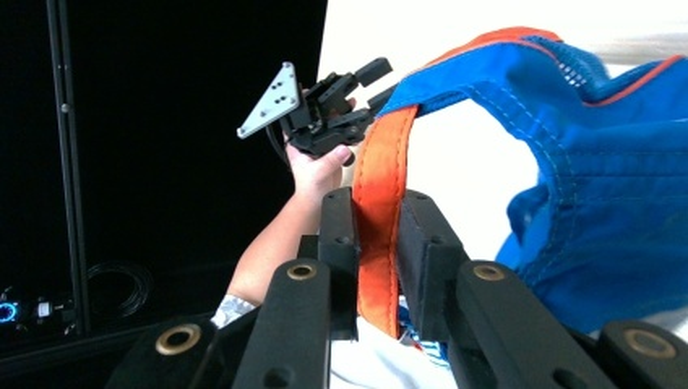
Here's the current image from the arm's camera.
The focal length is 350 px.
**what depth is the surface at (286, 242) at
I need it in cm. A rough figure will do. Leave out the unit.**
47

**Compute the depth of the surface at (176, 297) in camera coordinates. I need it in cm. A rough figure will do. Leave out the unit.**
138

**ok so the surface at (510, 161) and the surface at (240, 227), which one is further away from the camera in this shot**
surface at (240, 227)

